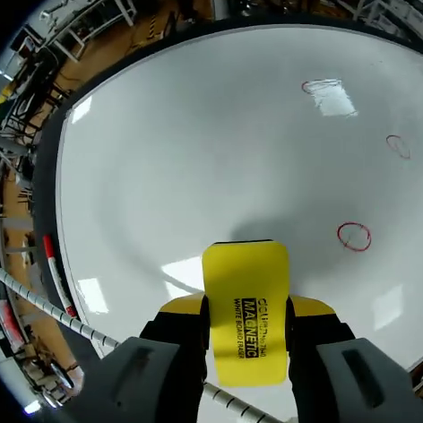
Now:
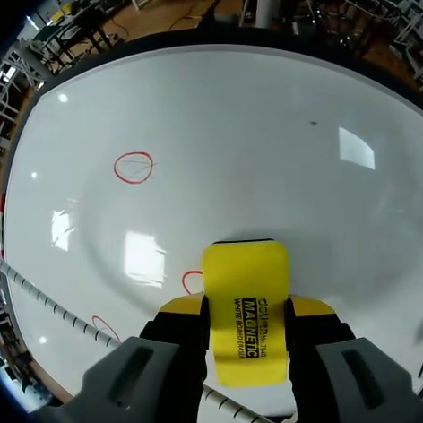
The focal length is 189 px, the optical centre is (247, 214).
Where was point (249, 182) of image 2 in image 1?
[379, 91]
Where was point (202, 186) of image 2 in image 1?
[365, 94]
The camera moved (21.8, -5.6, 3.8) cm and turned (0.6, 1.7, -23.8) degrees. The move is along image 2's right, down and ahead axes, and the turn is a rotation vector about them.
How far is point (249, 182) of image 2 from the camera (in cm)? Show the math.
Match in image 1: (379, 91)
Lens distortion: too large to triangulate
Depth by eye ≈ 13.2 cm
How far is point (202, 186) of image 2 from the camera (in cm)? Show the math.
Match in image 1: (365, 94)
Lens distortion: too large to triangulate
Depth by eye ≈ 13.1 cm
